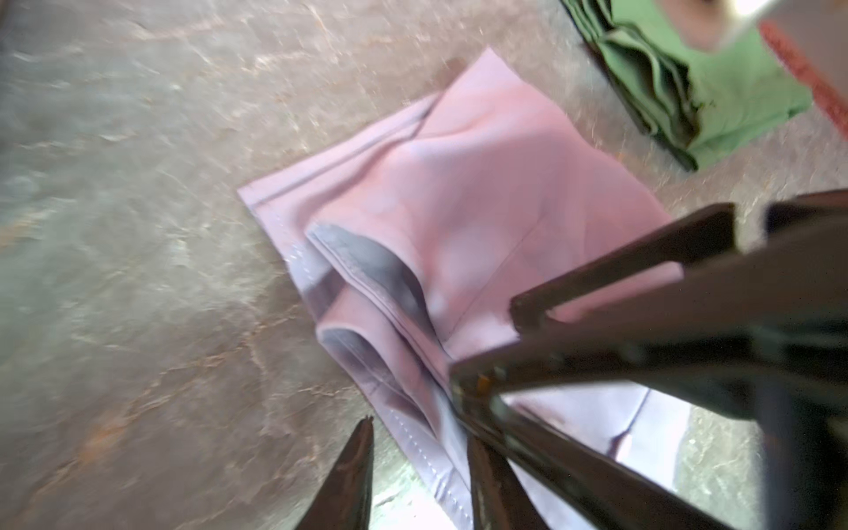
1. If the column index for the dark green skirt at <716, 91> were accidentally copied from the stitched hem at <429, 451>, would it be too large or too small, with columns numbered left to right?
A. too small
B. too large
A.
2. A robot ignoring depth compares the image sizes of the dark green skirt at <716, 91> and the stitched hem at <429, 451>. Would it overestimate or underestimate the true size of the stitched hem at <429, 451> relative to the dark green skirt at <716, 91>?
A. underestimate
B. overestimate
B.
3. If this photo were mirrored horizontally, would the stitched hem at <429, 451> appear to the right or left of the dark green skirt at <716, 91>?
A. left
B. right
B.
